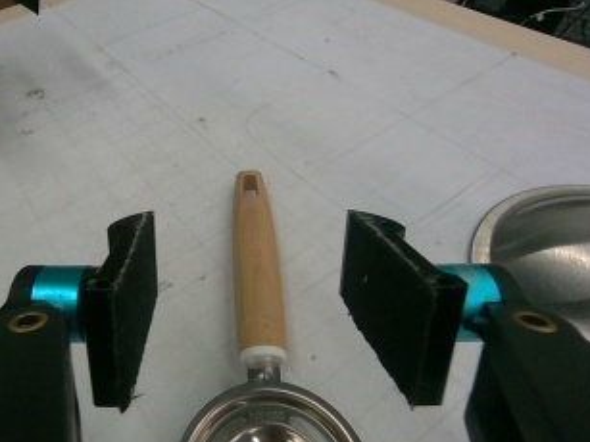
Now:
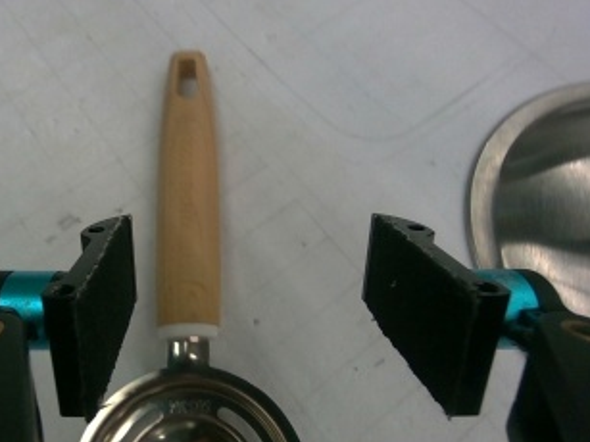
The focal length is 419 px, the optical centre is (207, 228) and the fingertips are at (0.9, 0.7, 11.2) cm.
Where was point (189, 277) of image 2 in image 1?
[263, 313]
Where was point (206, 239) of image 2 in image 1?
[273, 288]
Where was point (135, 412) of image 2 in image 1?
[224, 417]
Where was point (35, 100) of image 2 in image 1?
[137, 205]
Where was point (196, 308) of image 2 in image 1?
[269, 335]
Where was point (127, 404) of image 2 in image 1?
[217, 413]
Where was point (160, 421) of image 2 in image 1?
[244, 426]
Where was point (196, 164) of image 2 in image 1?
[262, 240]
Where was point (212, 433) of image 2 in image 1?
[288, 437]
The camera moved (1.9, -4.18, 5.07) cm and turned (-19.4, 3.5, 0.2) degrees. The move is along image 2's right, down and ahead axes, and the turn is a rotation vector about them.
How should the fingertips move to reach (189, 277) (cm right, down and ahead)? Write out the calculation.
Same point in image 1: (263, 313)
Lens distortion: small
Without the rotation = (263, 313) rotated by (19.4, -3.5, -0.2) degrees = (236, 169)
Shift in y = 169 - 277 = -108 px
Pixels from centre = 169 - 228 = -59 px
Depth = (focal length * move down - pixels from centre * move ahead) / shift = (419 * (-4.18) - (-59) * 5.07) / (-108) = (-1751.42 - (-299.13)) / (-108) = -1452.29 / (-108) = 13.4 cm
Right of the camera = (x - centre x) * depth / focal length = (189 - 207) * 13.4 / 419 = -0.6 cm
Down from the camera = (y - centre y) * depth / focal length = (277 - 228) * 13.4 / 419 = 1.6 cm
Offset = (right, down, depth) - fingertips = (-0.6, 1.6, 13.4) - (0.9, 0.7, 11.2) = (-1.5, 0.9, 2.2) cm
Between the fingers? no
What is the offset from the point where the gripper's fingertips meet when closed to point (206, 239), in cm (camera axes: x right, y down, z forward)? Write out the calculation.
Same point in image 1: (273, 288)
Lens distortion: small
Without the rotation = (273, 288) rotated by (19.4, -3.5, -0.2) degrees = (247, 145)
Shift in y = 145 - 239 = -94 px
Pixels from centre = 145 - 228 = -83 px
Depth = (focal length * move down - pixels from centre * move ahead) / shift = (419 * (-4.18) - (-83) * 5.07) / (-94) = (-1751.42 - (-420.81)) / (-94) = -1330.61 / (-94) = 14.2 cm
Right of the camera = (x - centre x) * depth / focal length = (206 - 207) * 14.2 / 419 = 0.0 cm
Down from the camera = (y - centre y) * depth / focal length = (239 - 228) * 14.2 / 419 = 0.4 cm
Offset = (right, down, depth) - fingertips = (0.0, 0.4, 14.2) - (0.9, 0.7, 11.2) = (-0.9, -0.3, 3.0) cm
Between the fingers? no
